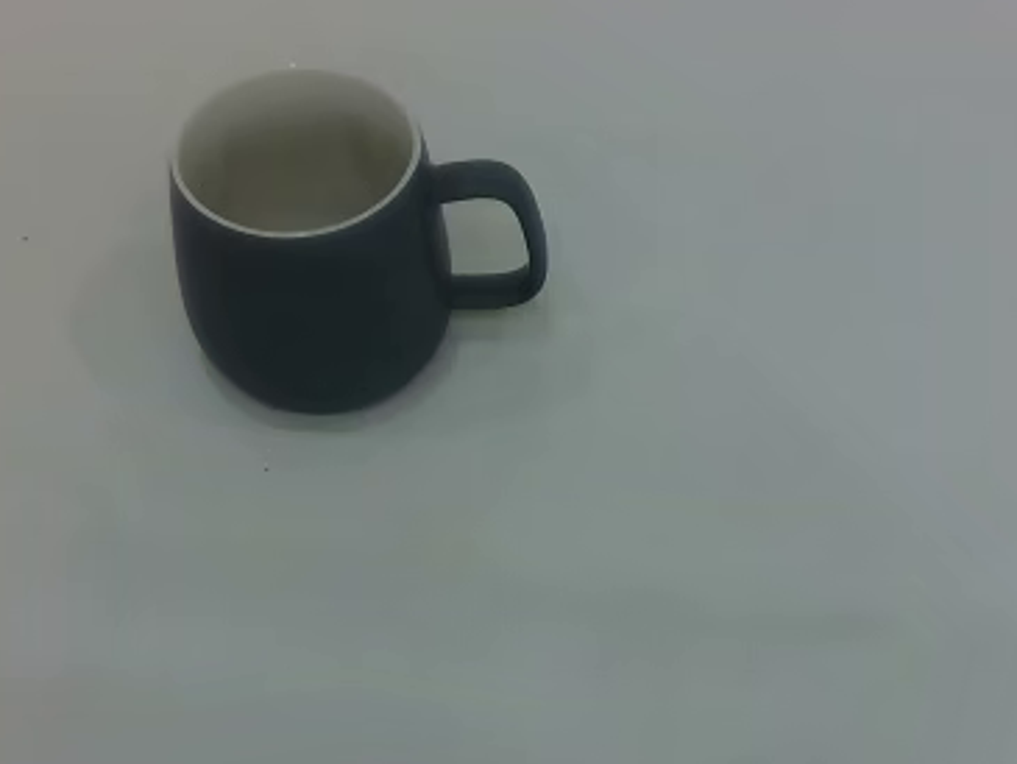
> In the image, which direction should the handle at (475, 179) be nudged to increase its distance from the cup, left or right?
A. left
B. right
B. right
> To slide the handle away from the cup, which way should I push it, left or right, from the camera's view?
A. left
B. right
B. right
